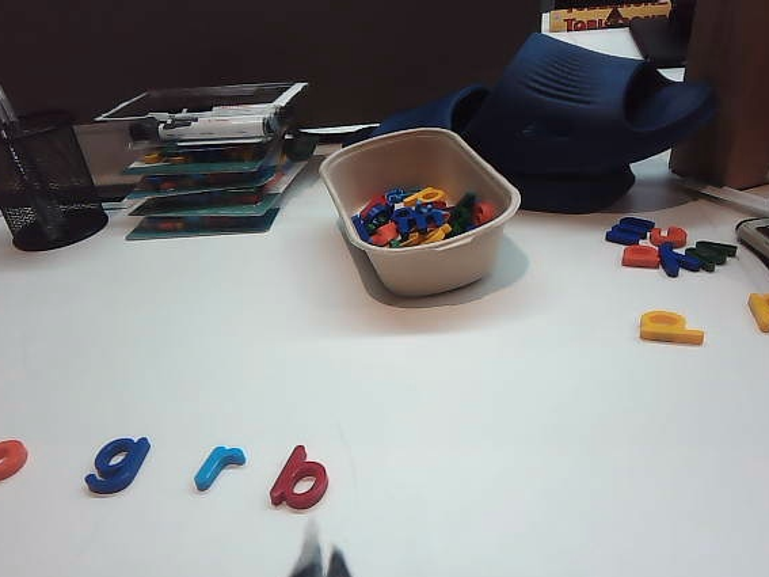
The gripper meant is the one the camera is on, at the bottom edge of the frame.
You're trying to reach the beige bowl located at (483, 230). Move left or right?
right
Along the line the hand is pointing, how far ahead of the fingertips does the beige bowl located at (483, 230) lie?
28.7 centimetres
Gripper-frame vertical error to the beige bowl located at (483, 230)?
down: 6.5 centimetres
